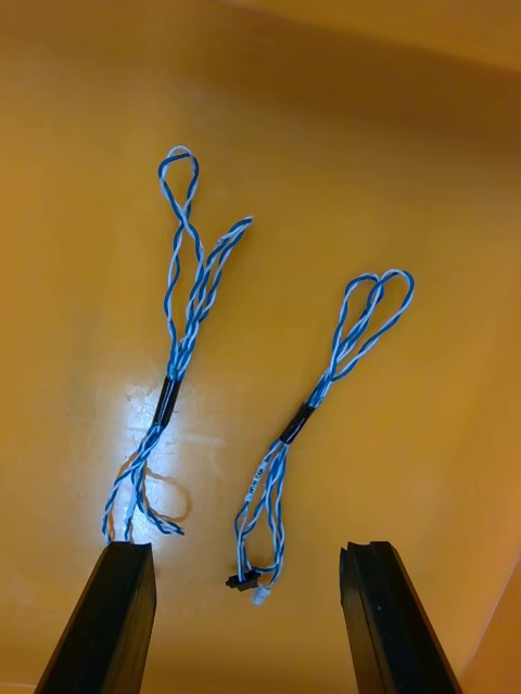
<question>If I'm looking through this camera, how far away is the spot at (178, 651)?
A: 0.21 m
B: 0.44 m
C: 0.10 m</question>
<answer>A: 0.21 m</answer>
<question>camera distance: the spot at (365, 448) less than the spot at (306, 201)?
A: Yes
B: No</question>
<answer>B: No</answer>
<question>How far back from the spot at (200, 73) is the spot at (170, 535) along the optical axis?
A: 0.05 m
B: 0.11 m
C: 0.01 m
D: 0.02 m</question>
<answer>A: 0.05 m</answer>
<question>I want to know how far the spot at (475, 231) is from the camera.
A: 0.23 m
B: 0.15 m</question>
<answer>B: 0.15 m</answer>
